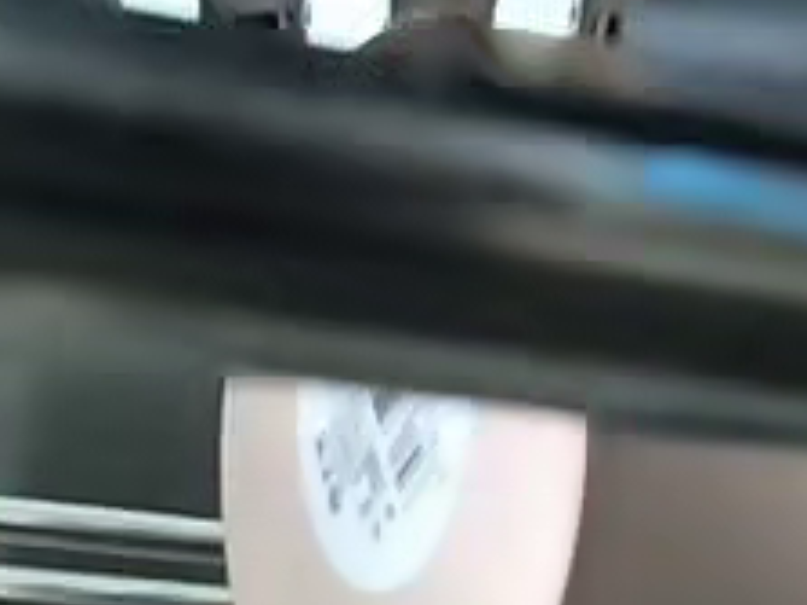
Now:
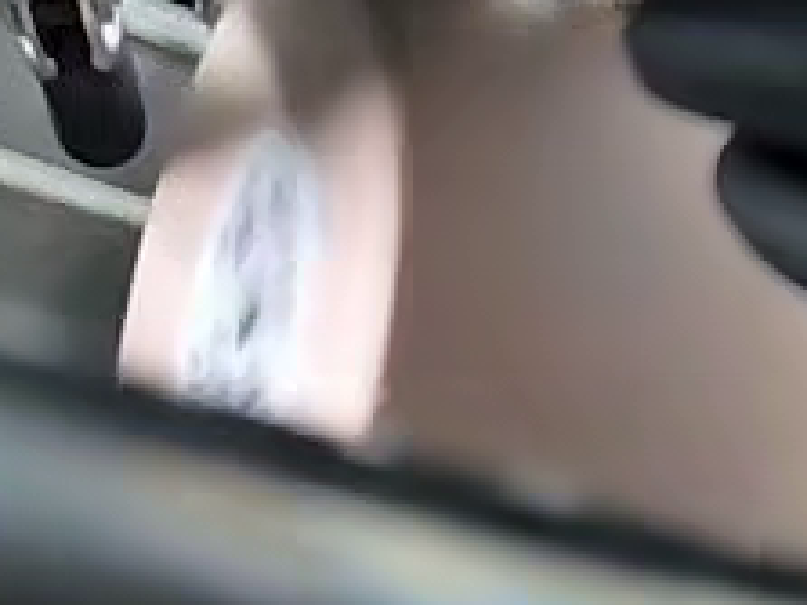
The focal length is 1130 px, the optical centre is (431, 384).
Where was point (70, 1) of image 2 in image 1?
on the gripper
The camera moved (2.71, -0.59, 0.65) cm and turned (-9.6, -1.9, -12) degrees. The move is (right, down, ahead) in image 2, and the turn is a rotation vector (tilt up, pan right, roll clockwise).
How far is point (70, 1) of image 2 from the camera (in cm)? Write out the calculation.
Same point in image 1: it moves with the camera, so can't triangulate
Estimated depth ≈ 13.6 cm
